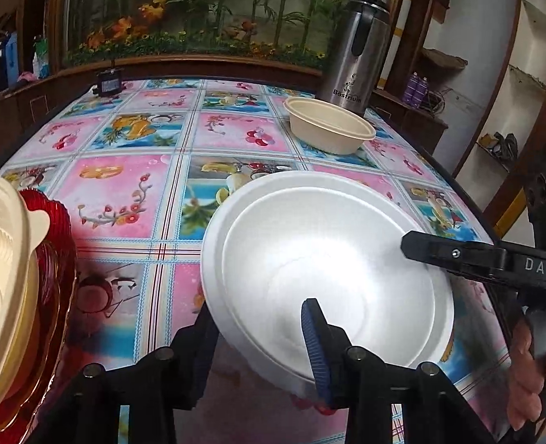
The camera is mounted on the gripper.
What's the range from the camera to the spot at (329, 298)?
around 16.2 cm
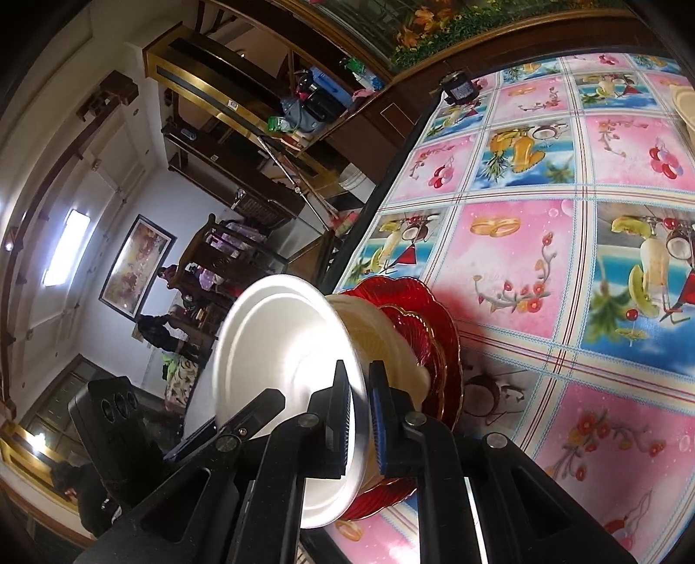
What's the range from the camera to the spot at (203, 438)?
around 17.0 cm
